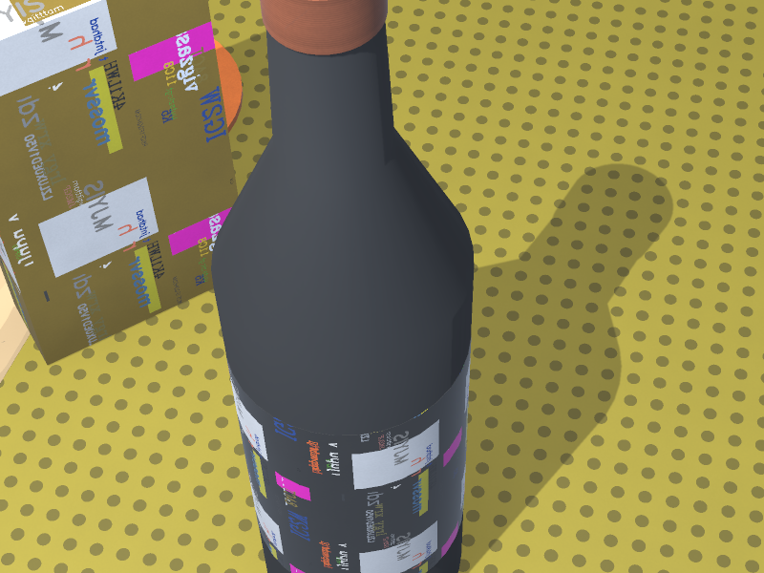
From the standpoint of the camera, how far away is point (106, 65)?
1.771 ft

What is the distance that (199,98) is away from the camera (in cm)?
57.7

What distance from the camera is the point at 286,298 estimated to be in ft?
1.358

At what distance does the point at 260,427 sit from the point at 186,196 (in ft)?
0.560

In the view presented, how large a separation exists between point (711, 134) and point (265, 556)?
298mm

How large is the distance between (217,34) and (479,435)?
0.853 ft

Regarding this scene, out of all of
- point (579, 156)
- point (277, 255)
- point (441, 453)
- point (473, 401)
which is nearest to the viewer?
point (277, 255)

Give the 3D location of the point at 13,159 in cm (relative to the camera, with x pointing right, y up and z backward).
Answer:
(-13.2, 4.5, -55.0)

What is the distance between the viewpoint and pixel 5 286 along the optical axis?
2.204 ft

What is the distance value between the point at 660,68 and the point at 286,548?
33.2 cm

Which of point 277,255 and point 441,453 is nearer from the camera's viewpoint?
point 277,255

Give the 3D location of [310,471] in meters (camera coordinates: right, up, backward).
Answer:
(-0.022, -0.057, -0.472)

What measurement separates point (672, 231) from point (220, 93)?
22.1cm

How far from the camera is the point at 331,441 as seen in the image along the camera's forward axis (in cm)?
45.4

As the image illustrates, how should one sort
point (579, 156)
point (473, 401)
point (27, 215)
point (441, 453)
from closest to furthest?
1. point (441, 453)
2. point (27, 215)
3. point (473, 401)
4. point (579, 156)

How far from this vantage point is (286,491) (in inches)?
19.35

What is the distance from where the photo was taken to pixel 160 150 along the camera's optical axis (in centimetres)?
58.6

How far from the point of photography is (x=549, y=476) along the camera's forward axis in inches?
24.06

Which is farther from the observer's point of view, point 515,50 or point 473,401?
point 515,50

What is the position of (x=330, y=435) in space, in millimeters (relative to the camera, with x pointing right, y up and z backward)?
(-15, -44, -451)

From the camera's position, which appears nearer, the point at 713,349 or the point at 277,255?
the point at 277,255

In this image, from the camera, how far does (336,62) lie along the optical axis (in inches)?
14.15
